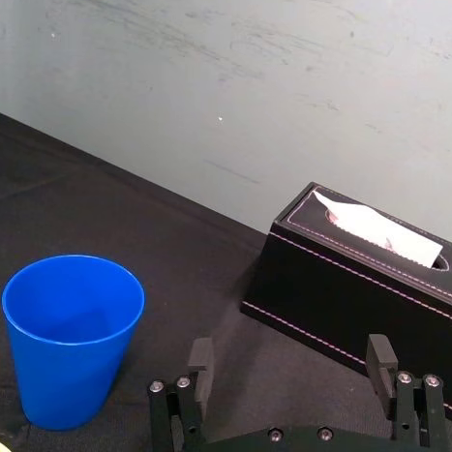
[request] Quick one: is the blue cup under 80 millimeters wide?
[reply] yes
[request] How big is the blue cup along its longest side? Give it in millimeters.
[reply] 91
[request] What depth would a depth sensor at the camera report for the blue cup? Give it in millimeters.
[reply] 223
